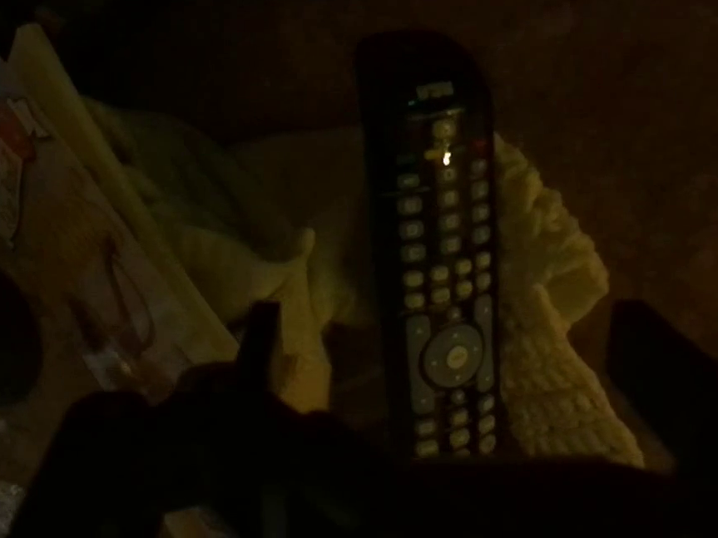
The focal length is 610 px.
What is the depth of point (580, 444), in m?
0.247
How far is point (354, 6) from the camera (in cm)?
24.6
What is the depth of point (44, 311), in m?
0.346
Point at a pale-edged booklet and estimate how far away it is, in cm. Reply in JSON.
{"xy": [89, 264], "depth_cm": 24.4}
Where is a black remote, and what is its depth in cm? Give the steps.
Position in the image: (447, 214)
Endpoints: (371, 249), (498, 239)
Size in the image = sqrt((498 - 371)^2 + (249 - 239)^2) = 127 px
Real size: about 4.7 cm
Depth = focal length * real size / size in the image = 610 * 4.7 / 127 = 22.6 cm
